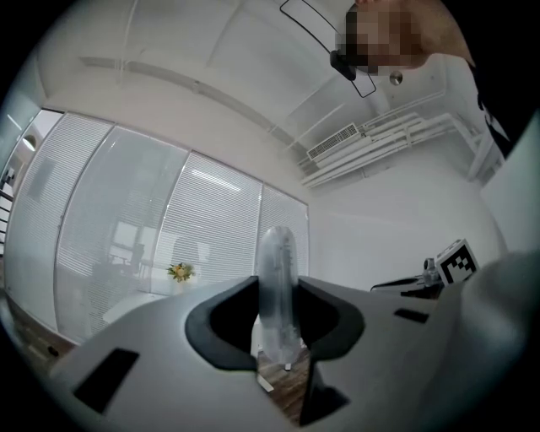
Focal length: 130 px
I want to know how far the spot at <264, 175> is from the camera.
1.81 meters.
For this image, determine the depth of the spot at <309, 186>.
2.29 meters.
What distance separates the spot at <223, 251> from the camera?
1.26 meters.
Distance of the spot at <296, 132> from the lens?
1.87 meters.
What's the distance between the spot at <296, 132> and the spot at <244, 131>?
0.85 meters.
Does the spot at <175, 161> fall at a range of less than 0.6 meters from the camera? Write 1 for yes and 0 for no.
0
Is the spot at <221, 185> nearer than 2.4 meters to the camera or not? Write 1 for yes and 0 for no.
1
